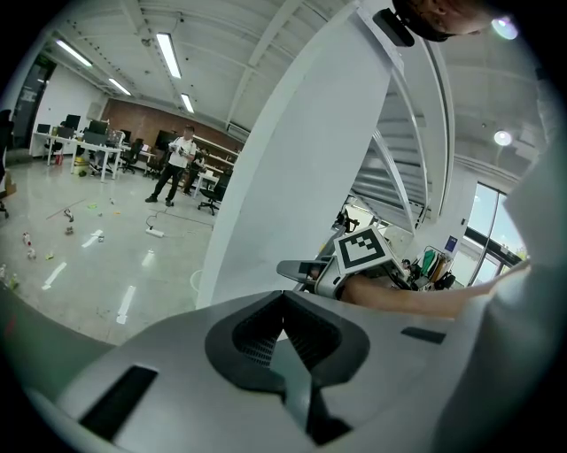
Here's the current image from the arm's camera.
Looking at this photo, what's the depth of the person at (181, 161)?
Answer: 200.7 cm.
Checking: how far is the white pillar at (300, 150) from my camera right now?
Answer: 18.7 cm.
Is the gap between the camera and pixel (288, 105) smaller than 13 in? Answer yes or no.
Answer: Yes.
